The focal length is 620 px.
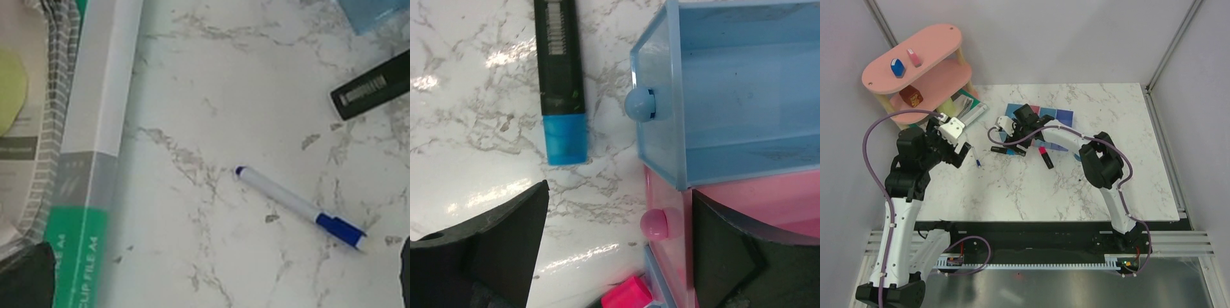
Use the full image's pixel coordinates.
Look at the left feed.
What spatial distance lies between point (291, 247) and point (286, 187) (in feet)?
0.14

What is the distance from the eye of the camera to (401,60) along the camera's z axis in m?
0.41

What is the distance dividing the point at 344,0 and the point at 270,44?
8.0cm

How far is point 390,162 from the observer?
16.30 inches

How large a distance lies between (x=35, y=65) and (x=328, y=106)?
23.1 centimetres

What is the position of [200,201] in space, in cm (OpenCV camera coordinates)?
(-0.3, 3.6, 46.2)

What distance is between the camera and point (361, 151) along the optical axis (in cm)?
42.4

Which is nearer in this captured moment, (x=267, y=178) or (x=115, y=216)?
(x=267, y=178)

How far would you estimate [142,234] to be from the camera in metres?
0.47

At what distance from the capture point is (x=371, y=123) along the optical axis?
0.43 m

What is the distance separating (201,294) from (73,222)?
107 mm

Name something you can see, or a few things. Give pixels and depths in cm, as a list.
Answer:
- green-edged book (60,145): 47.6 cm
- thin pen (302,210): 42.6 cm

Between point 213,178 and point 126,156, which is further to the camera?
point 126,156

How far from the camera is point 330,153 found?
1.418 feet

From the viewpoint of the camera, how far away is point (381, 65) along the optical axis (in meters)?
0.42

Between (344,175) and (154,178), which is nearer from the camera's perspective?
(344,175)

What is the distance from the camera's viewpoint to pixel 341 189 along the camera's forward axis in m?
0.42

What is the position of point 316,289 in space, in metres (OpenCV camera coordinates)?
(0.075, 0.092, 0.410)
